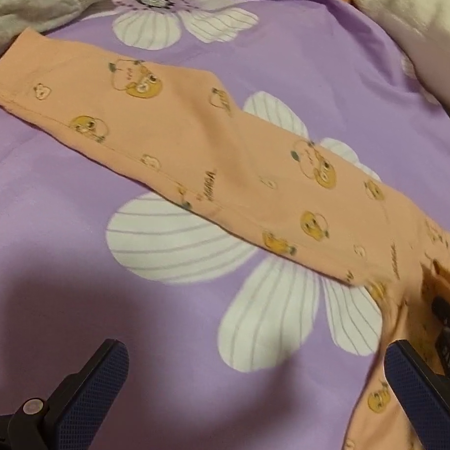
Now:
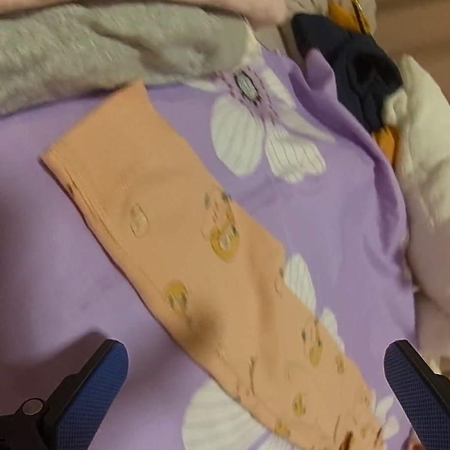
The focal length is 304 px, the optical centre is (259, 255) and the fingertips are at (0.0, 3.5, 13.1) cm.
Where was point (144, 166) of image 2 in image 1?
[46, 66]
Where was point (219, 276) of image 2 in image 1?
[139, 108]
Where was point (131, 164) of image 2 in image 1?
[34, 69]
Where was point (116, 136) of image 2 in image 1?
[18, 60]
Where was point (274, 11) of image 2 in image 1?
out of view
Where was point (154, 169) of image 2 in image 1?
[55, 65]
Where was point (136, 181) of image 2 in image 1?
[38, 74]
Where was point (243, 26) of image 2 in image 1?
out of view
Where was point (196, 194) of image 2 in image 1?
[99, 66]
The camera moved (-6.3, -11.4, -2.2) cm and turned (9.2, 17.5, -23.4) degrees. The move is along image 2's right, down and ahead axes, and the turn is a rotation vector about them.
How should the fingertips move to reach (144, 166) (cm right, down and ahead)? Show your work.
Match in image 1: (46, 66)
Lens distortion: too large to triangulate
Depth by eye ≈ 13.7 cm
Right of the camera ≈ -5.6 cm
Down from the camera ≈ -4.4 cm
From the fingertips = (right, down, depth) − fingertips = (-5.6, -4.4, 13.7) − (0.0, 3.5, 13.1) = (-5.6, -7.9, 0.6) cm
Between the fingers? no
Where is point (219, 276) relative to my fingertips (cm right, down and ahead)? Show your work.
Match in image 1: (139, 108)
Lens distortion: too large to triangulate
Depth by eye ≈ 18.2 cm
Right of the camera = (x − centre x) × depth ÷ focal length = (219 − 259) × 18.2 ÷ 304 = -2.4 cm
Down from the camera = (y − centre y) × depth ÷ focal length = (276 − 255) × 18.2 ÷ 304 = 1.3 cm
From the fingertips = (right, down, depth) − fingertips = (-2.4, 1.3, 18.2) − (0.0, 3.5, 13.1) = (-2.4, -2.2, 5.1) cm
Between the fingers? no
